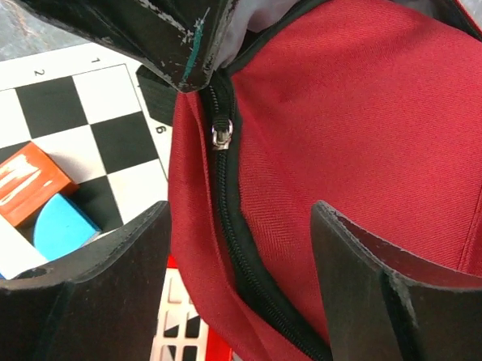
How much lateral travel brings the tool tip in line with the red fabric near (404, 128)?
10.1 cm right to line up with the red fabric near (404, 128).
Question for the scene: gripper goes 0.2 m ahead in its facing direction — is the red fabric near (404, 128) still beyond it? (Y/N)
N
